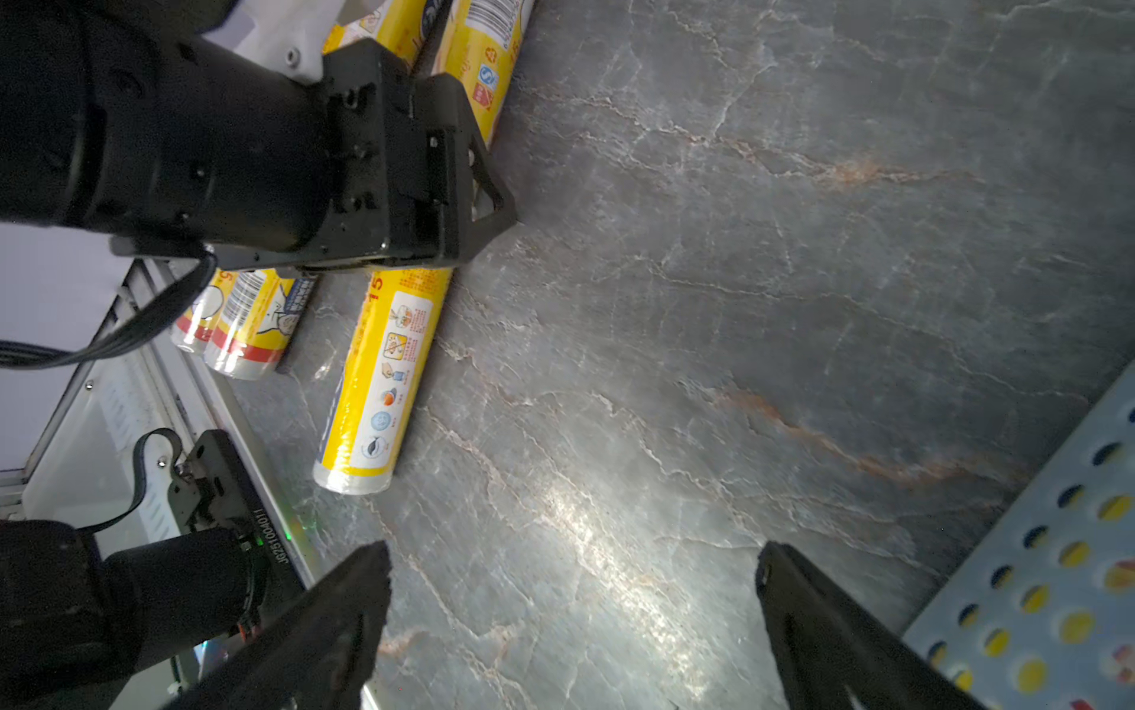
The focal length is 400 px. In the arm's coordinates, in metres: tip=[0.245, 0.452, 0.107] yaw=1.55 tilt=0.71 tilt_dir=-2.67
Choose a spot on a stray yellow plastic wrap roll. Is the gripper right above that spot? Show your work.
Stray yellow plastic wrap roll: at (479, 52)
Where the gripper would land: (646, 499)
Error right in the picture ≈ -0.077 m
Error up in the picture ≈ 0.209 m
Picture right, in the arm's axes = (cos(yaw), sin(yaw)) = (cos(1.55), sin(1.55)) = (0.021, 1.000)
Picture up, in the arm's axes = (-sin(yaw), cos(yaw)) = (-1.000, 0.021)
Move = error right · picture right + error up · picture up = -0.077 · (0.021, 1.000) + 0.209 · (-1.000, 0.021) = (-0.211, -0.073) m
Goal = tip + move = (0.245, 0.452) + (-0.211, -0.073) = (0.034, 0.379) m
Distance to move = √((-0.211)² + (-0.073)²) = 0.223 m
Lined up (within 0.02 m)? 0.223 ≥ 0.02, so no
